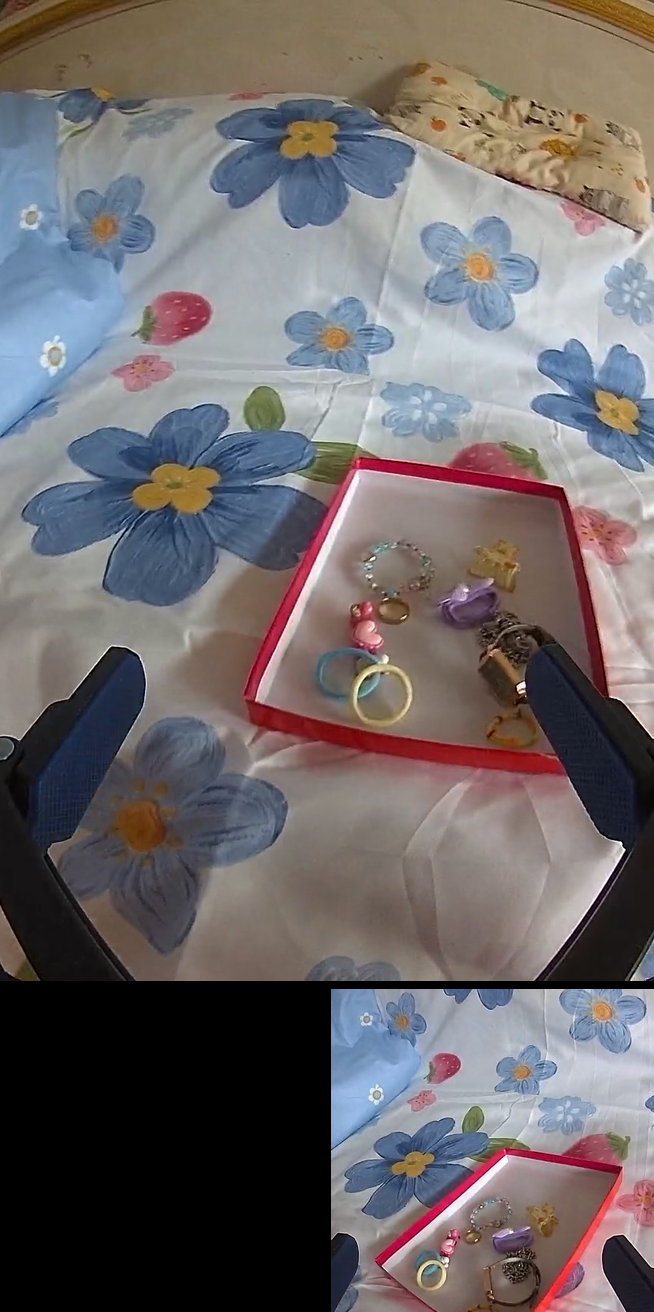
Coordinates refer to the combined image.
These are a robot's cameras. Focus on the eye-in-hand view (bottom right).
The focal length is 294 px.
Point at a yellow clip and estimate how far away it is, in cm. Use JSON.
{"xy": [542, 1218], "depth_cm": 33.8}
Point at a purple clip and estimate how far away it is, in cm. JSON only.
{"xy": [513, 1238], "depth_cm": 34.3}
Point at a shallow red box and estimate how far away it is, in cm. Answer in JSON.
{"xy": [543, 1181], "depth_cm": 43.0}
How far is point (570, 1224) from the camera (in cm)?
34.4
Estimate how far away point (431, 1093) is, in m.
0.74
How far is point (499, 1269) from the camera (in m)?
0.32
